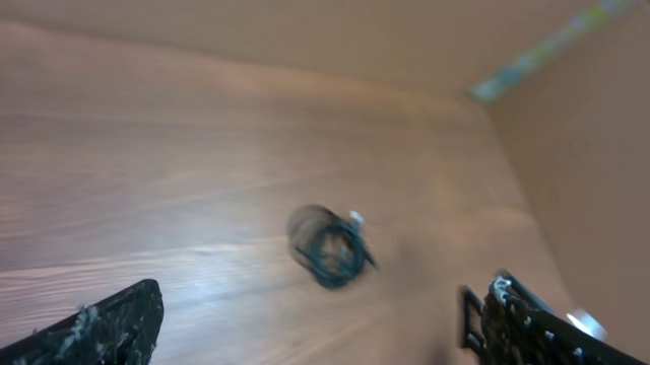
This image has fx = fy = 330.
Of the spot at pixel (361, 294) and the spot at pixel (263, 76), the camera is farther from the spot at pixel (263, 76).
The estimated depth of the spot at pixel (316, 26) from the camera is 25.4 inches.
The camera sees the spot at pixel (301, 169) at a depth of 24.6 inches.
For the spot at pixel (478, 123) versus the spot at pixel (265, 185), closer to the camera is the spot at pixel (265, 185).
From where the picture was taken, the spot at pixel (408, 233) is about 27.2 inches away.
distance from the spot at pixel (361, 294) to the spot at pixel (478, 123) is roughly 28.0 inches
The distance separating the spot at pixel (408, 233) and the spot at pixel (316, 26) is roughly 18.0 inches.
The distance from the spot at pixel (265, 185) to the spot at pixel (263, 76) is 9.6 inches.
